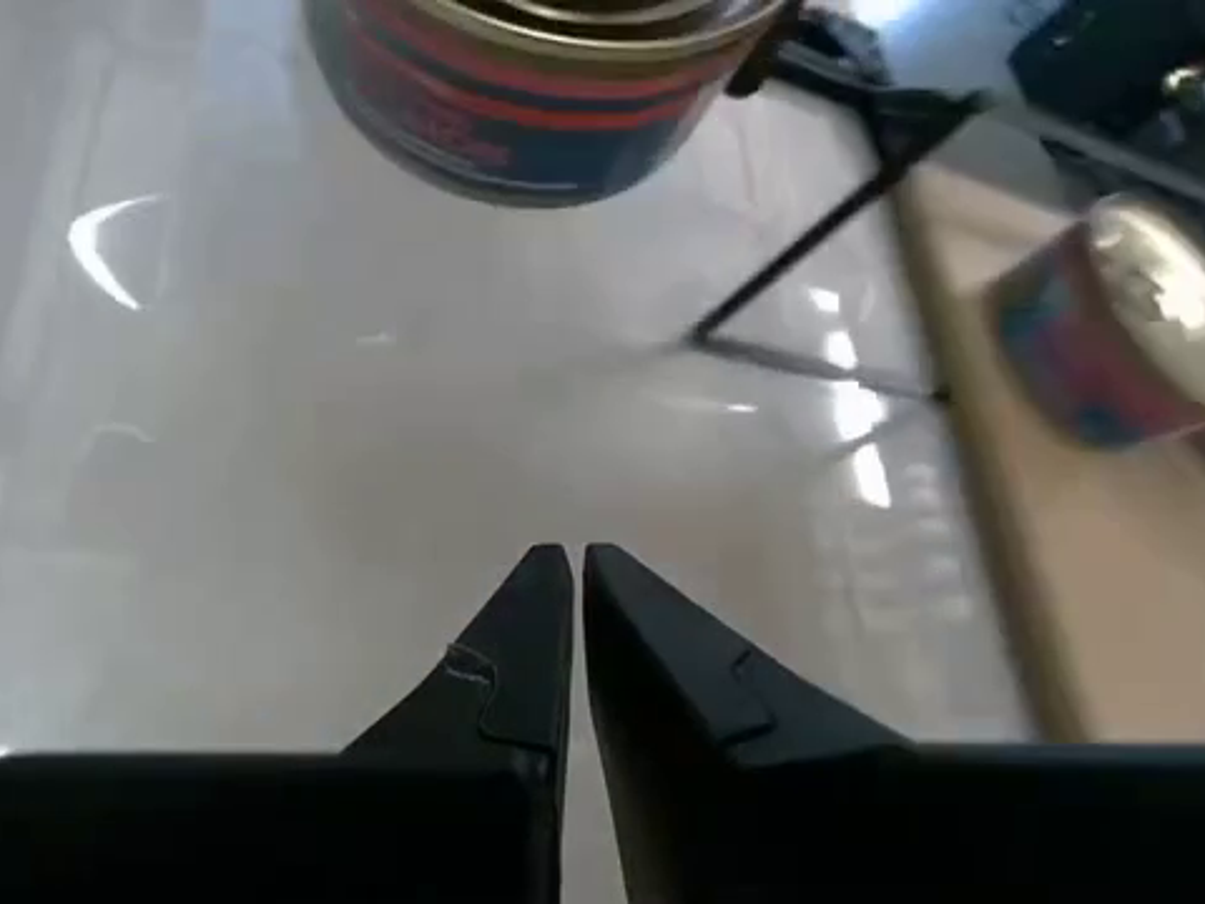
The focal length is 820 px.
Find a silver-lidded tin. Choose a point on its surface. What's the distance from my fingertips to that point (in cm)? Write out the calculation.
Where the fingertips would meet: pixel (600, 591), depth ~ 10.9 cm
Silver-lidded tin: pixel (1133, 350), depth ~ 25.4 cm
Forward = object depth - fingertip depth = 25.4 - 10.9 = 14.5 cm
Right of the fingertips ~ 18.3 cm
Down from the fingertips ~ -5.1 cm
Distance = sqrt(forward**2 + right**2 + down**2) = sqrt(14.5**2 + 18.3**2 + (-5.1)**2) = 23.9 cm
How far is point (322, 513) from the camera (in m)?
0.315
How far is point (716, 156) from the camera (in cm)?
51.8
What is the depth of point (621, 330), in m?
0.422
